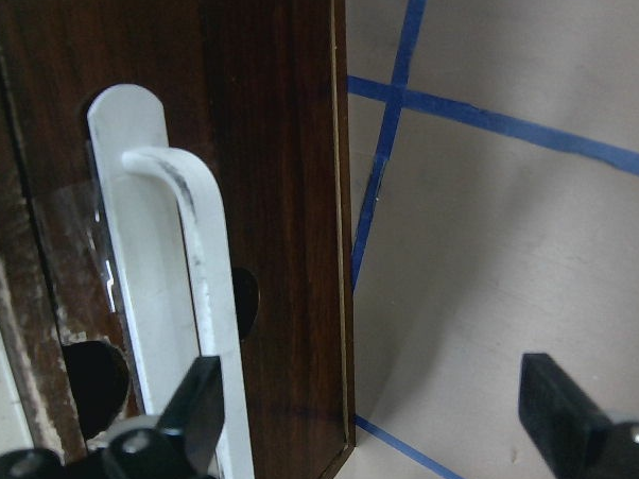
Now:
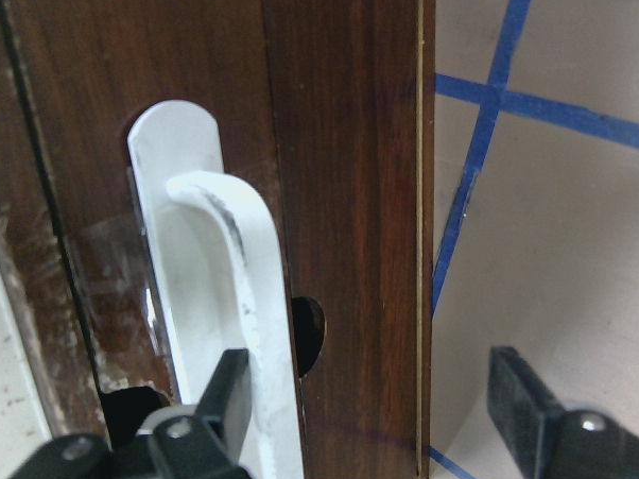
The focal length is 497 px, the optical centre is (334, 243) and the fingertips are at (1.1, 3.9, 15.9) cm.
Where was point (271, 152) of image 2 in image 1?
[208, 135]
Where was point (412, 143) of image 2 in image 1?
[329, 136]
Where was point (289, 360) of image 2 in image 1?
[233, 310]
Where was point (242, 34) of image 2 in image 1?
[182, 31]
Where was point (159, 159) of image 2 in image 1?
[115, 134]
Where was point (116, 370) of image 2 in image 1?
[75, 323]
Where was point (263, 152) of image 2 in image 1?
[202, 135]
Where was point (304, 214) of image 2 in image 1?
[238, 192]
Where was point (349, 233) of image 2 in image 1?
[278, 212]
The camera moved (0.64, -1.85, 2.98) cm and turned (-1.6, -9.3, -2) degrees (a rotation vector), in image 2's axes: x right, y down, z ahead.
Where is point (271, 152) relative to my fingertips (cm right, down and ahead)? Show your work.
In image 1: (208, 135)
Lens distortion: small
Corrected for the turn = (208, 135) rotated by (1.6, 9.3, 2) degrees = (295, 121)
Disparity in y = 121 - 152 = -31 px
Pixels from centre = 121 - 243 = -122 px
Depth = (focal length * move down - pixels from centre * move ahead) / disparity = (497 * (-1.85) - (-122) * 2.98) / (-31) = (-919.45 - (-363.56)) / (-31) = -555.89 / (-31) = 17.9 cm
Right of the camera = (x - centre x) * depth / focal length = (271 - 334) * 17.9 / 497 = -2.3 cm
Down from the camera = (y - centre y) * depth / focal length = (152 - 243) * 17.9 / 497 = -3.3 cm
Offset = (right, down, depth) - fingertips = (-2.3, -3.3, 17.9) - (1.1, 3.9, 15.9) = (-3.4, -7.2, 2.0) cm
Between the fingers? no
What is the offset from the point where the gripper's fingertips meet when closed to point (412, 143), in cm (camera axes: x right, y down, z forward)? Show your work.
In image 1: (329, 136)
Lens distortion: small
Corrected for the turn = (329, 136) rotated by (1.6, 9.3, 2) degrees = (415, 121)
Disparity in y = 121 - 143 = -22 px
Pixels from centre = 121 - 243 = -122 px
Depth = (focal length * move down - pixels from centre * move ahead) / disparity = (497 * (-1.85) - (-122) * 2.98) / (-22) = (-919.45 - (-363.56)) / (-22) = -555.89 / (-22) = 25.3 cm
Right of the camera = (x - centre x) * depth / focal length = (412 - 334) * 25.3 / 497 = 4.0 cm
Down from the camera = (y - centre y) * depth / focal length = (143 - 243) * 25.3 / 497 = -5.1 cm
Offset = (right, down, depth) - fingertips = (4.0, -5.1, 25.3) - (1.1, 3.9, 15.9) = (2.9, -9.0, 9.4) cm
Between the fingers? no
